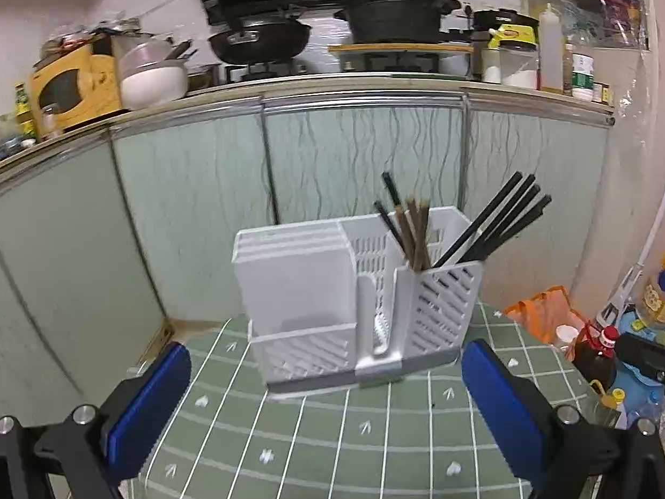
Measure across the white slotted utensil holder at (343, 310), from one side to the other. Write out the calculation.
Actual span ≈ 18.0 cm
Edges: (351, 217), (372, 380)
Span in the image = √((372 − 351)² + (380 − 217)²) = 164 px
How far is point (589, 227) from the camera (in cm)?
70.0
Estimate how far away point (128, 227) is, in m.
0.841
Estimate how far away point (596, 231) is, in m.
0.685
